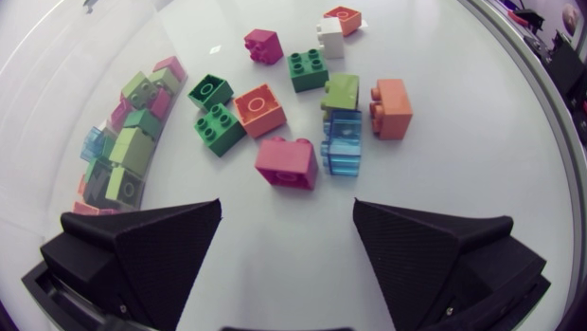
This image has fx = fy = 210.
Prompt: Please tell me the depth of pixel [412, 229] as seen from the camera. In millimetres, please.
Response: About 64 mm.

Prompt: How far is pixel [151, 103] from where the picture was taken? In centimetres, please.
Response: The depth is 18.1 cm.

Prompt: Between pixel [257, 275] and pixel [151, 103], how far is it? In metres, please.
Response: I get 0.191 m.

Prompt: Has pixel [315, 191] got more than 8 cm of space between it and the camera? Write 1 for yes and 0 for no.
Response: 1

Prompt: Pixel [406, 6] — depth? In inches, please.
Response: It's roughly 8.6 in from the lens.

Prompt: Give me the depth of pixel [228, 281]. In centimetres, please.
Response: About 12.8 cm.

